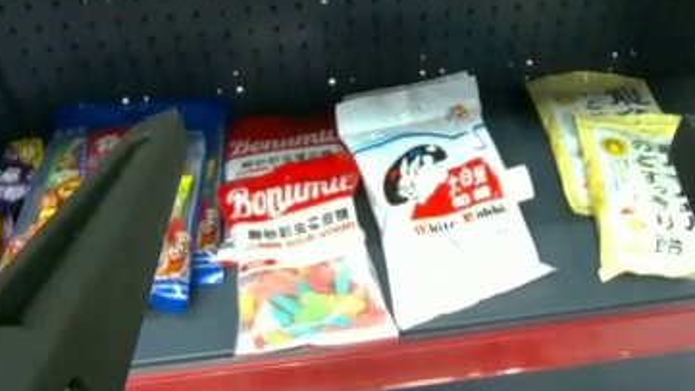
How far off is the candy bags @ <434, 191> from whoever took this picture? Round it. Roughly 56cm from the viewpoint.
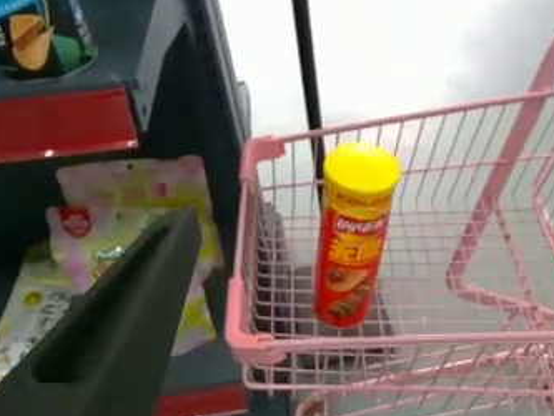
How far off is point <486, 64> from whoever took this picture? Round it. Roughly 209cm from the viewpoint.
